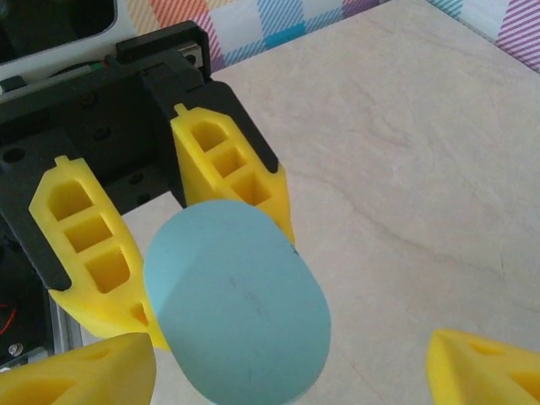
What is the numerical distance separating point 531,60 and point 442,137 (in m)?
0.213

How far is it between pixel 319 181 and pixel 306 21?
0.413 metres

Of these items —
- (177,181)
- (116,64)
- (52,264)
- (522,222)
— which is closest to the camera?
(52,264)

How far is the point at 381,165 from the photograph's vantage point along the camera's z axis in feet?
1.679

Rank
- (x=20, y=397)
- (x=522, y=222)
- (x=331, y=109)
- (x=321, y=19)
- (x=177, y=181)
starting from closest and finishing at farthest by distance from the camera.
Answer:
(x=20, y=397) → (x=177, y=181) → (x=522, y=222) → (x=331, y=109) → (x=321, y=19)

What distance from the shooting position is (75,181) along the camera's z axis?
11.5 cm

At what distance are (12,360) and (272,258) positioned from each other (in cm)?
46.2

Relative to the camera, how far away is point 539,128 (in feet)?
1.646

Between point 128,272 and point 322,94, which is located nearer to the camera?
point 128,272

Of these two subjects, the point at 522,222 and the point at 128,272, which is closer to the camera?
the point at 128,272

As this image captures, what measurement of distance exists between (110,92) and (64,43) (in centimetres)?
2.0

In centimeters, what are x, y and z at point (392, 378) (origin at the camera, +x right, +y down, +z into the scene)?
(11.6, 16.7, 36.4)

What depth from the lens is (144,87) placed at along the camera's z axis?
0.139 m

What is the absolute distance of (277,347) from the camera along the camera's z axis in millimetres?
90

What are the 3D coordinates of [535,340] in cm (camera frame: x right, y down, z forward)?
(25.2, 13.1, 36.0)

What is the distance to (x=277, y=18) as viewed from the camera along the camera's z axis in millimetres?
736

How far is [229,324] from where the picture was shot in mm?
93

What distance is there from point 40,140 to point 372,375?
13.82 inches

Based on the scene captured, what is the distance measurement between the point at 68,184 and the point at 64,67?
5.0cm

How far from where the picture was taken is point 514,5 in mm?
568

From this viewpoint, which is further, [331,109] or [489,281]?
[331,109]

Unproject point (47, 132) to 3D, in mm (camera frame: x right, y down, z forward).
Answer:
(-69, -22, 124)

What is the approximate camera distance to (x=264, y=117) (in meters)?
0.604
